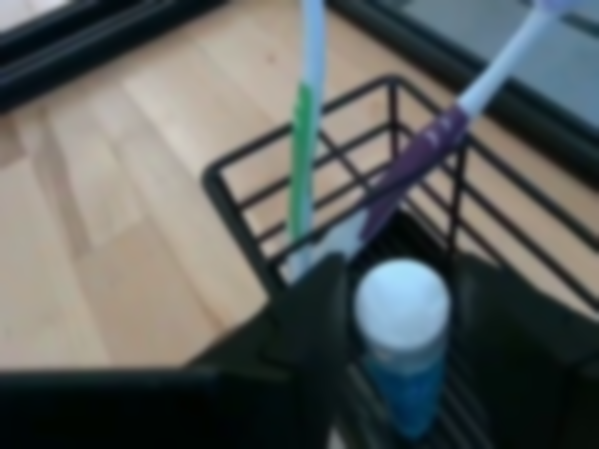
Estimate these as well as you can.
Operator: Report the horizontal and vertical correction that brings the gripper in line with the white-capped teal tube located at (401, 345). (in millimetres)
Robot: left: 2 mm, then down: 12 mm
